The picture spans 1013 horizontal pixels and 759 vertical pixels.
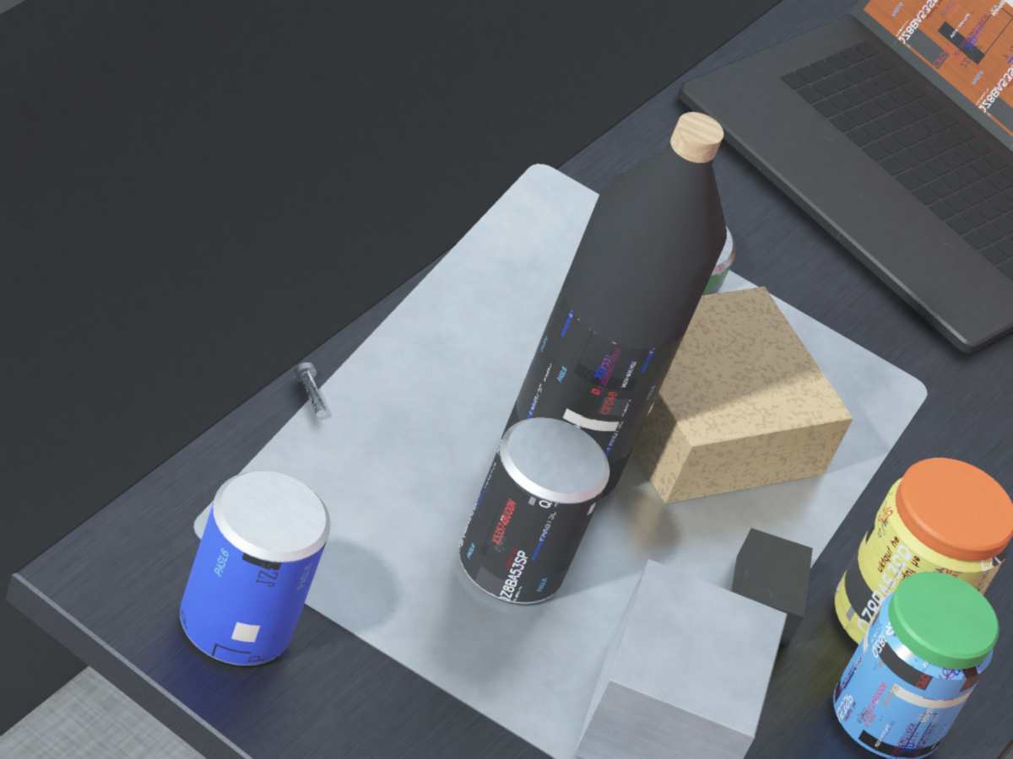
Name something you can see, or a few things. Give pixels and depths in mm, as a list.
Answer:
- box (682, 672): 1919 mm
- block (774, 576): 2070 mm

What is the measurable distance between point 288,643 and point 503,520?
6.38 inches

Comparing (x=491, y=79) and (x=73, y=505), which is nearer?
(x=73, y=505)

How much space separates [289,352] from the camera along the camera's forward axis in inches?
110.98

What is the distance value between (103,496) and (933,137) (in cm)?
77.5

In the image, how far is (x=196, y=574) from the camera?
1.903m

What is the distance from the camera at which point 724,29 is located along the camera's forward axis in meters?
3.361

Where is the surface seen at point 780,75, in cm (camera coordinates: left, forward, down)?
(-22.5, 250.5, -25.0)

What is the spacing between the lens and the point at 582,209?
2333 mm

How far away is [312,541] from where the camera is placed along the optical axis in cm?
186.8

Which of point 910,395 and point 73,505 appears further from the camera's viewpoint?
point 73,505

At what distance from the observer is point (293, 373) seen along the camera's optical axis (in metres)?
2.124

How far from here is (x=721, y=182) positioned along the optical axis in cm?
240.5

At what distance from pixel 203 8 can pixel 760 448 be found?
517mm

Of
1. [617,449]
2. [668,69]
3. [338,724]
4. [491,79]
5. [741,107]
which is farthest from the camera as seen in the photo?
[668,69]

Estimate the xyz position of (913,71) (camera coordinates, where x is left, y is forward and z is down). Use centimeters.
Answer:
(-34.2, 256.2, -25.9)

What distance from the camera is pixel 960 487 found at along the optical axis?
204.2 cm

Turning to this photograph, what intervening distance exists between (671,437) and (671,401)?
2.5 centimetres
